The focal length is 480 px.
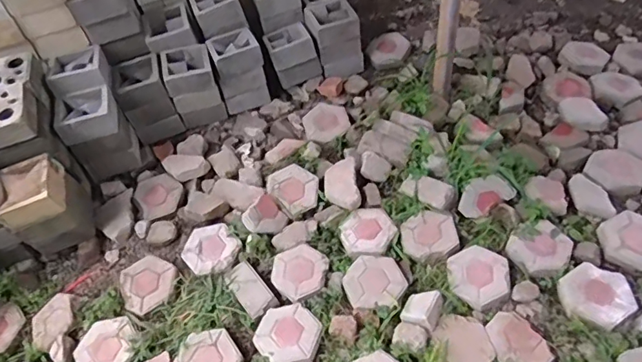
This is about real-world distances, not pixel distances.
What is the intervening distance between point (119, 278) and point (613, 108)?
6.640 ft

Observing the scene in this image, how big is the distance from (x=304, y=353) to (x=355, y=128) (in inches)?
37.90

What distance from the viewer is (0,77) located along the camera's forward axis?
1.68 m

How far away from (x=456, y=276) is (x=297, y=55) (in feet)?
3.74

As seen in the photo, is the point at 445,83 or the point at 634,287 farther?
the point at 445,83

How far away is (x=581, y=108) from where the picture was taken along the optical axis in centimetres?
199.6

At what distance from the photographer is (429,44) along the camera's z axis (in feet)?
7.31

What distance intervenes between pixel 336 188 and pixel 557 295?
834mm

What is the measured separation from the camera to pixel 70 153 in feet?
5.86

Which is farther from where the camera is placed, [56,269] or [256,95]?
[256,95]

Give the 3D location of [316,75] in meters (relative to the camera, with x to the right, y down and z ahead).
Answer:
(-0.019, -0.472, 2.172)

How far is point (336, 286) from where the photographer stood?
1662 mm

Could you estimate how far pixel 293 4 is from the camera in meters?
2.09

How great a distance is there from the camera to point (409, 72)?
1.99 meters

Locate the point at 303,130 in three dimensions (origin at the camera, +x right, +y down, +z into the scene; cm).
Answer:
(-7.5, -22.1, 210.2)

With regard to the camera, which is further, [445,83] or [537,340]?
[445,83]

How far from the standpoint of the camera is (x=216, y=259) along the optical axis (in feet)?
5.62

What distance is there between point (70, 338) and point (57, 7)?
1182 mm

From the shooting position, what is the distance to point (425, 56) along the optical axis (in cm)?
221.3

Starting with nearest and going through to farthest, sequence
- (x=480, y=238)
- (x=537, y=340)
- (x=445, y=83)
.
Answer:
(x=537, y=340), (x=480, y=238), (x=445, y=83)

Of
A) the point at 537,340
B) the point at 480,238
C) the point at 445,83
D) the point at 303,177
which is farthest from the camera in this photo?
the point at 445,83

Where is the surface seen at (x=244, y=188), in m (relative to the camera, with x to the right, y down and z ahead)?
(-0.295, 0.029, 1.864)

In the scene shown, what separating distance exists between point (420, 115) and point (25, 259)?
1.59 m
